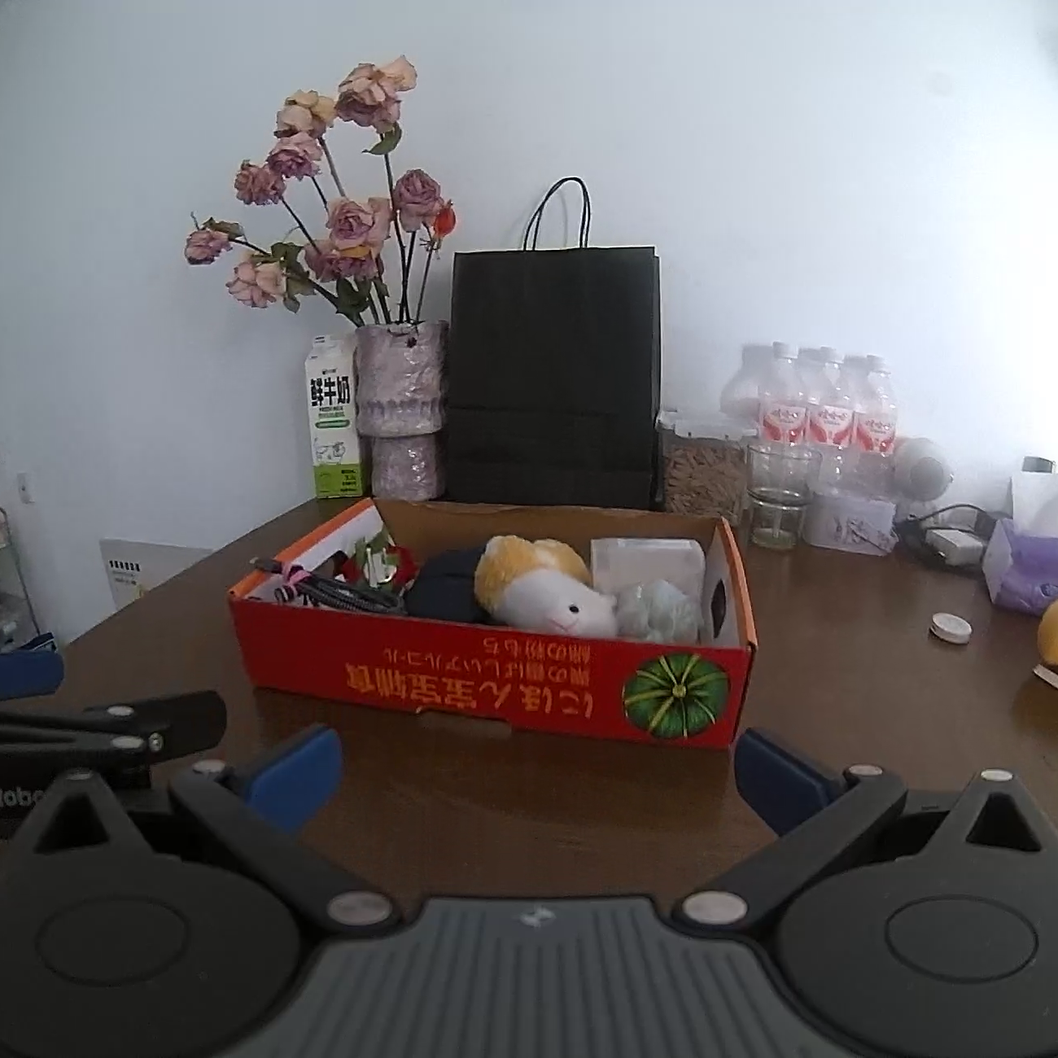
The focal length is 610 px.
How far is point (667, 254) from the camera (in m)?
0.69
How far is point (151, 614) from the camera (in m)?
0.50
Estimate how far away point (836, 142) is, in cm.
55.4
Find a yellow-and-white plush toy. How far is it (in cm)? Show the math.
Position in the image: (535, 585)
Endpoints: (474, 578), (596, 591)
Size in the image = √((596 − 474)² + (591 − 578)²) = 123 px
Physical size ≈ 9.0 cm
Distance = focal length × physical size / size in the image = 610 × 9.0 / 123 = 44.6 cm
